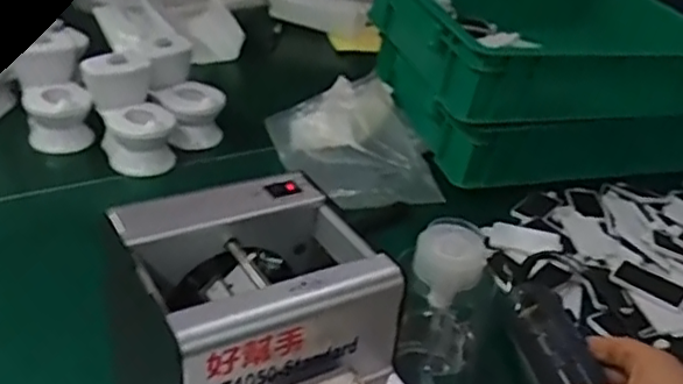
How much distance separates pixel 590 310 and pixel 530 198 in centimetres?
18.2

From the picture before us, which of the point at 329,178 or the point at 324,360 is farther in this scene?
the point at 329,178

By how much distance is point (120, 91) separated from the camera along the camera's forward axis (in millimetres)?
715

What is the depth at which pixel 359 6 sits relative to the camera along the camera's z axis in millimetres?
1103

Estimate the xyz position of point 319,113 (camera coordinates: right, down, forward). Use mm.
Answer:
(-23, -84, 755)

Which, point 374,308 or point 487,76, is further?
point 487,76

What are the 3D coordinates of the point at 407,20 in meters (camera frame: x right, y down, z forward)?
(0.068, -0.177, 0.730)

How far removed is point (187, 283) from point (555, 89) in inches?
17.84

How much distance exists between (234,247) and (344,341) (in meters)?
0.085

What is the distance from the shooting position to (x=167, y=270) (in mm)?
391

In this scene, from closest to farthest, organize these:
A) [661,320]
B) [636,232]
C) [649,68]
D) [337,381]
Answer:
[337,381] < [661,320] < [636,232] < [649,68]

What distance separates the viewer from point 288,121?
2.534 feet

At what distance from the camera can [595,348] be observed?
487 mm

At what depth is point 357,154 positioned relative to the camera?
0.740 m

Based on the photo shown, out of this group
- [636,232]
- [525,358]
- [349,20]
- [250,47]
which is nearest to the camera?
[525,358]

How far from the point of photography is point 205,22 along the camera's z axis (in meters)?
1.001

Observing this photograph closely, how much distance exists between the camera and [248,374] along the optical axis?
0.340 m

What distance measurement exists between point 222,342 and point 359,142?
45.7cm

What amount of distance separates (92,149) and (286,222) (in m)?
0.391

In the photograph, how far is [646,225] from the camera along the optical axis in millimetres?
661

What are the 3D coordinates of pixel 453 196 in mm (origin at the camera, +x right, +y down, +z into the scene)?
(111, 4, 701)

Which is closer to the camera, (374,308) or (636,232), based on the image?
(374,308)

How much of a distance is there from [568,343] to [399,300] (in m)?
0.179
